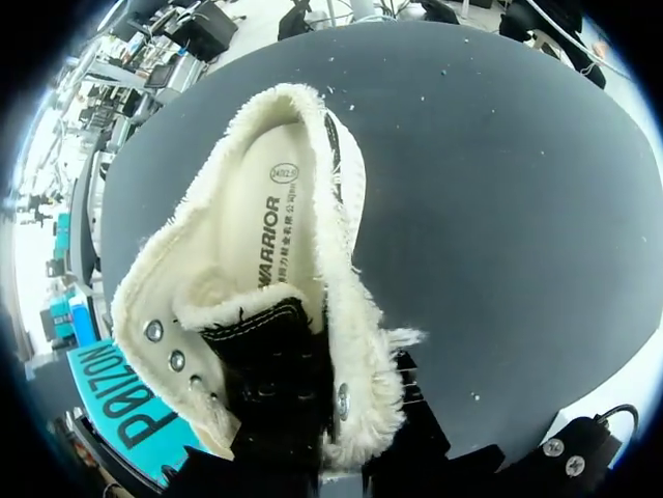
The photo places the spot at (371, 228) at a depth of 125 mm.
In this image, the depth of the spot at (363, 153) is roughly 123 mm.
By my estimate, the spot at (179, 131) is 158 mm from the camera.
